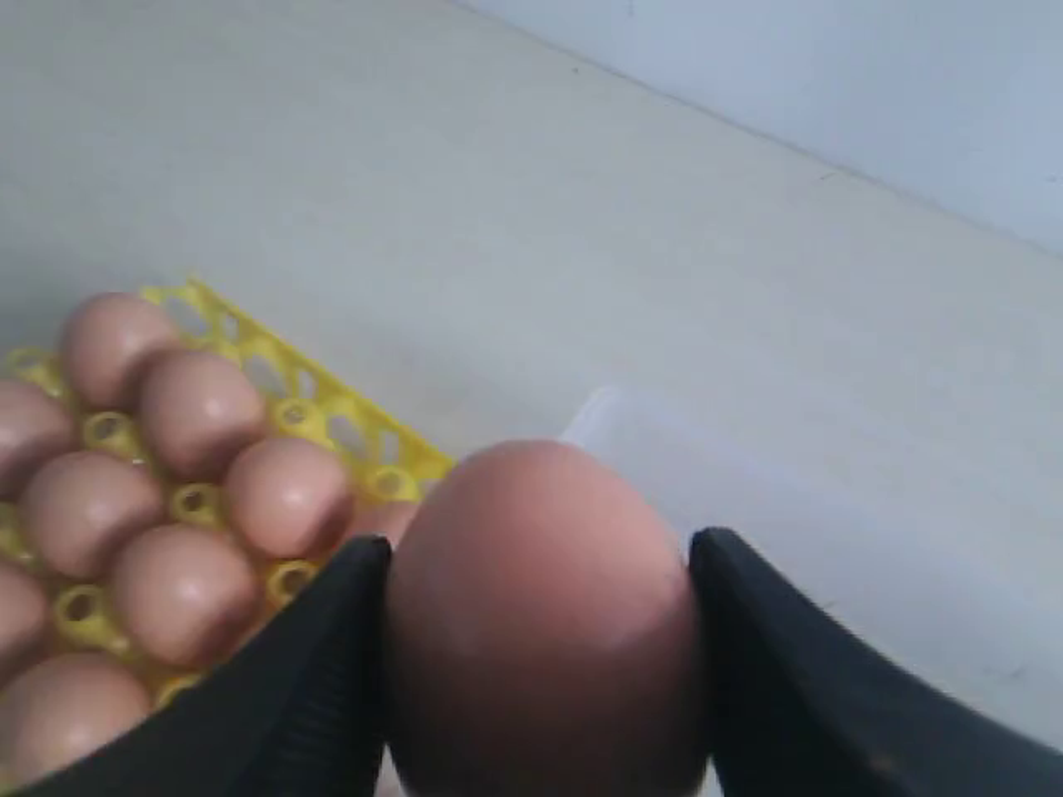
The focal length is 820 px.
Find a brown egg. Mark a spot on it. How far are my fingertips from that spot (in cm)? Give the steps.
Where the fingertips would meet: at (539, 596), depth ~ 12.0 cm
Brown egg: at (548, 651), depth ~ 8.9 cm
Forward = object depth - fingertip depth = 8.9 - 12.0 = -3.1 cm
Right of the fingertips ~ 0.1 cm
Down from the fingertips ~ -0.3 cm
Distance = sqrt(forward**2 + right**2 + down**2) = sqrt((-3.1)**2 + 0.1**2 + (-0.3)**2) = 3.1 cm
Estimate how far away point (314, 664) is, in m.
0.084
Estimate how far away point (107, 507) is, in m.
0.263
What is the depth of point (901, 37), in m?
0.414
